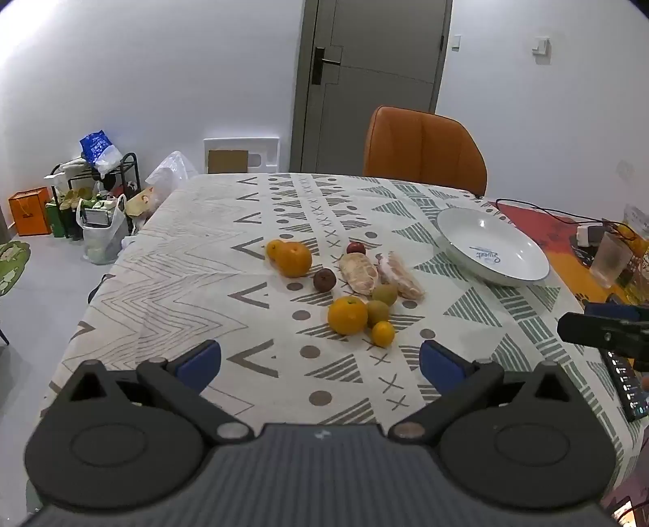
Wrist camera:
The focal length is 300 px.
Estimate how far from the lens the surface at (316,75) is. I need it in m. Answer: 1.461 m.
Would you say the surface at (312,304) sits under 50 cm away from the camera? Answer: Yes.
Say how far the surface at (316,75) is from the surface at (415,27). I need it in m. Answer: 0.707 m.
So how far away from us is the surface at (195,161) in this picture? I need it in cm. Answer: 165.4 cm.
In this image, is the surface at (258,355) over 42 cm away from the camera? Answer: No.
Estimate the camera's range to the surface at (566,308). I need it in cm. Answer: 34.9 cm.
